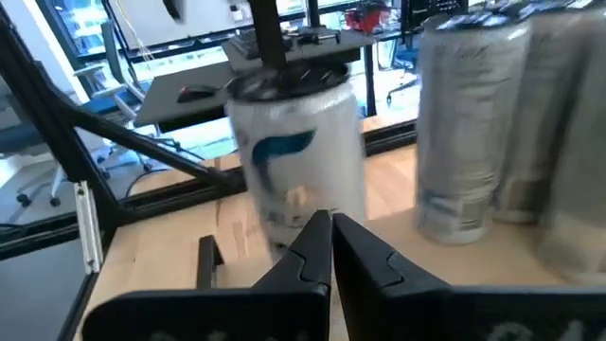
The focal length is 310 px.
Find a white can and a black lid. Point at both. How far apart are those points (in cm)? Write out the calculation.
White can: at (564, 22), depth ≈ 16.3 cm
Black lid: at (266, 85), depth ≈ 12.5 cm
Difference across the image ≈ 16.1 cm
Depth difference = 16.3 − 12.5 = 3.8 cm
Straight-line distance = √(difference across the image² + depth difference²) = √(16.1² + 3.8²) = 16.5 cm
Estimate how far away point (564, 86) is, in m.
0.177
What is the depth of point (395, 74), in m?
3.293
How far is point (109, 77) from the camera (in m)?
2.889
